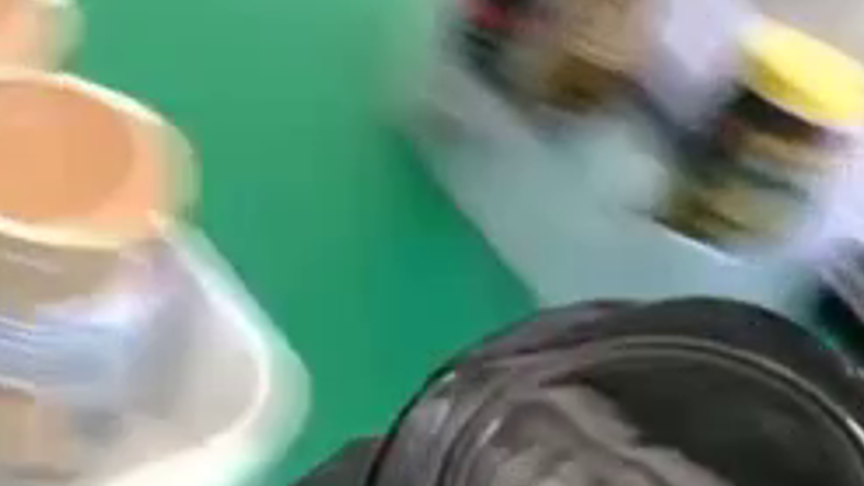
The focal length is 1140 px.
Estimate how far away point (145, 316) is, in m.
0.287
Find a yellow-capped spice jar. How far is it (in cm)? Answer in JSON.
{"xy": [799, 110], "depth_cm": 41.8}
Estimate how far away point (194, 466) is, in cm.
33.0
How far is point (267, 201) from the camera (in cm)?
45.5
